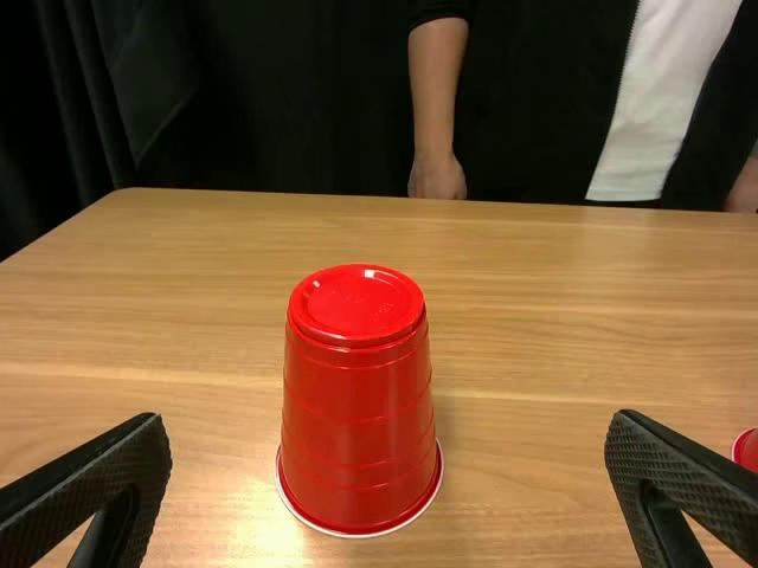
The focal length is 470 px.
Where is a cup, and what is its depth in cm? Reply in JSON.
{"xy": [359, 458], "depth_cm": 20.5}
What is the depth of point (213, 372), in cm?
32.7
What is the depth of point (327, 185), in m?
0.671
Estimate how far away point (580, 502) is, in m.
0.247
